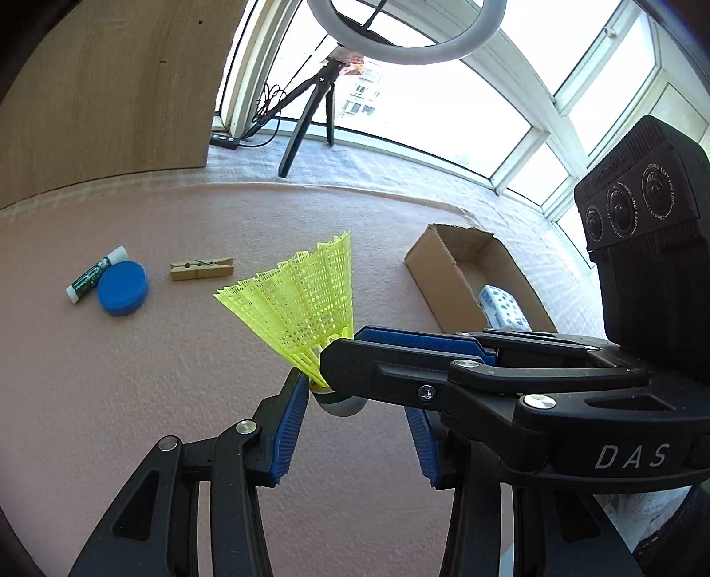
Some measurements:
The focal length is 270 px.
<question>Depth of the spot at pixel [405, 218] from the viewer (metres)?</question>
<answer>It's about 0.414 meters away.</answer>
<question>Roughly how far is the spot at pixel [376, 138] from the spot at pixel [424, 238] in the actual scene (metres)?</question>
<answer>Straight line: 0.405 meters.</answer>
<question>Camera distance of the spot at pixel [144, 215] (metres)?</question>
<answer>Depth: 0.219 meters.</answer>
<question>camera to the spot at pixel [163, 368] distance pls
Use metres.</question>
<answer>It's roughly 0.162 meters from the lens.</answer>
<question>I'd like to know which is nearer the camera: the spot at pixel [376, 138] or the spot at pixel [424, 238].</question>
<answer>The spot at pixel [424, 238] is nearer.</answer>
<question>How far do you reckon the spot at pixel [459, 210] is from the spot at pixel [163, 368] (metres)?</question>
<answer>Estimated: 0.578 meters.</answer>
